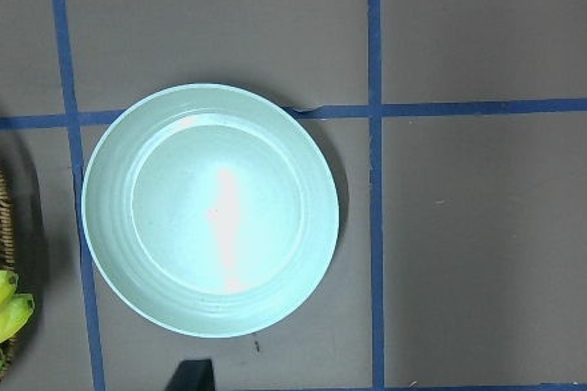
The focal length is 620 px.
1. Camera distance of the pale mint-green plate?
~495 millimetres
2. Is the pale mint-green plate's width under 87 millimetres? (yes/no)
no
